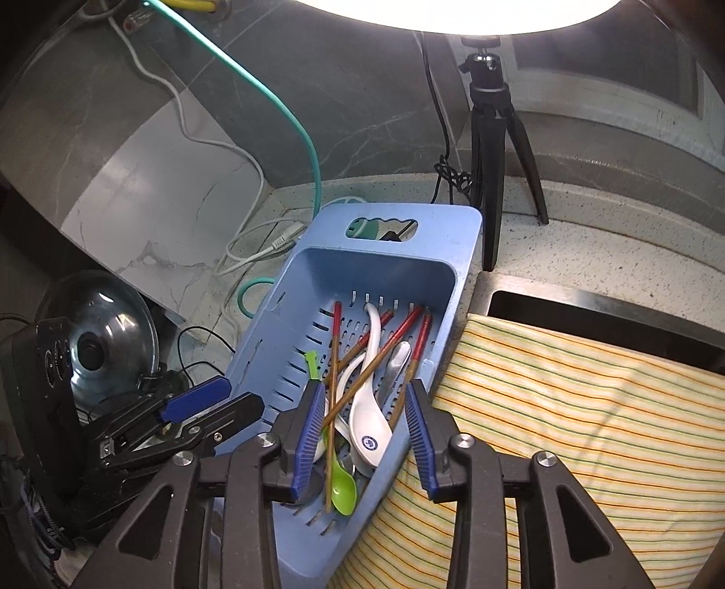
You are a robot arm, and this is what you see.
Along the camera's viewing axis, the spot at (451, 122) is 244mm out.
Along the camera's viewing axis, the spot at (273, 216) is 492mm out.
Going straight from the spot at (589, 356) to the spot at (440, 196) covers 252mm.
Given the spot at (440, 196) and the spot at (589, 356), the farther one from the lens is the spot at (440, 196).
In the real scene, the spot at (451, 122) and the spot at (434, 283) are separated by 190mm, point to point.
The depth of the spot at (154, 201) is 308mm.
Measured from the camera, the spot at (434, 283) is 232mm away.
